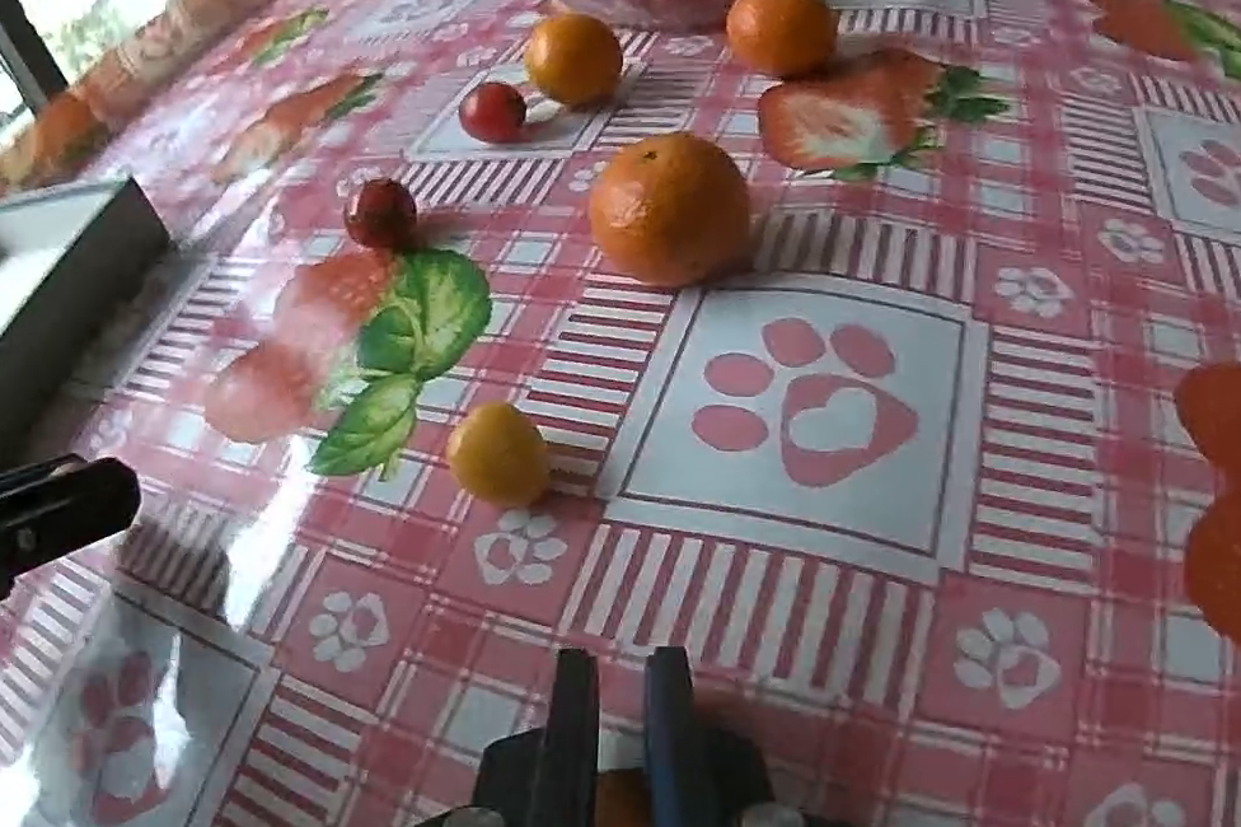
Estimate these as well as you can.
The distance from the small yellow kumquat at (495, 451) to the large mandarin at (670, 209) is 3 in.
